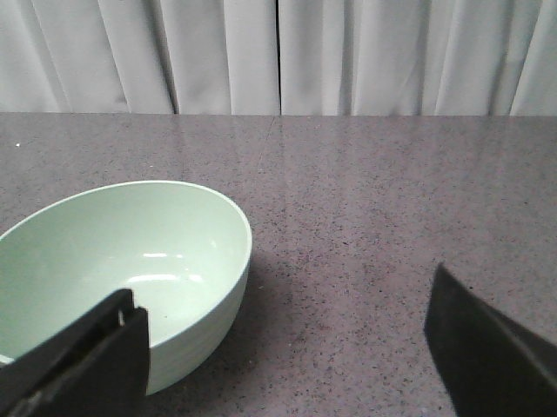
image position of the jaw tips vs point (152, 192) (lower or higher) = Lower.
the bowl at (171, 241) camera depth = 411 mm.
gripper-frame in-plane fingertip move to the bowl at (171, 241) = Left by 105 mm, down by 112 mm.
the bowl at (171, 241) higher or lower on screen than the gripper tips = Higher.
